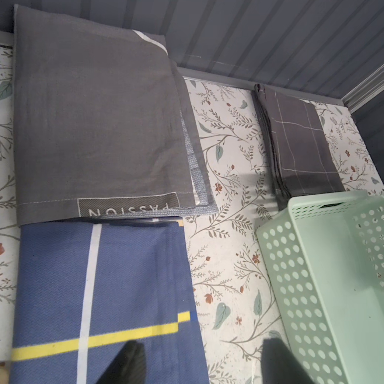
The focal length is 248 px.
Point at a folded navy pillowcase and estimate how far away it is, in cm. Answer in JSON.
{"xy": [115, 277], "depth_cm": 25.3}
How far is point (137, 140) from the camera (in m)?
0.312
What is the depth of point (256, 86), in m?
0.474
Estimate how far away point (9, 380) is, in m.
0.198
